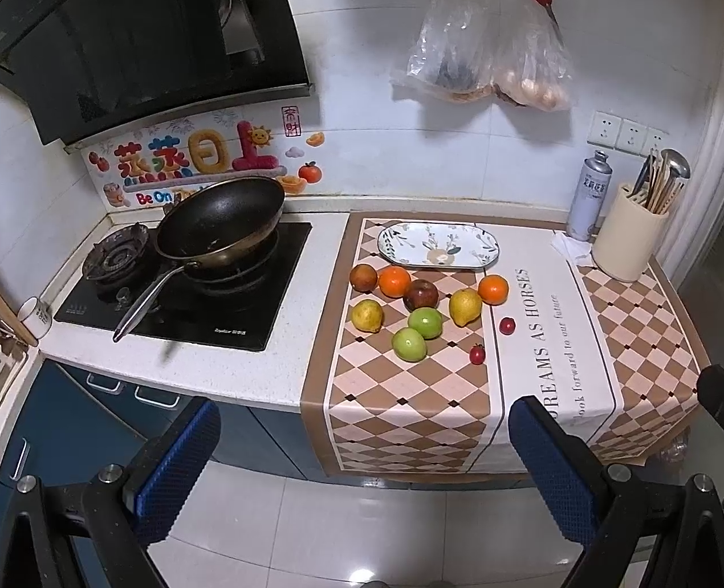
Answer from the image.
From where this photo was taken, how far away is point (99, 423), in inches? The z-distance from the camera to point (99, 423) is 34.2 inches.
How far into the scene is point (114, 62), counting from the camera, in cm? The z-distance from the camera to point (114, 62) is 51.1 centimeters.
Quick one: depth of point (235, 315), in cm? The distance from the camera to point (235, 315) is 63.0 centimeters.
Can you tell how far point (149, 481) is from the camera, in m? Point (149, 481) is at a depth of 0.064 meters.
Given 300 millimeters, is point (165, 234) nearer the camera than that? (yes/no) no
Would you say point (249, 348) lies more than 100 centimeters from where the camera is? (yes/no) no
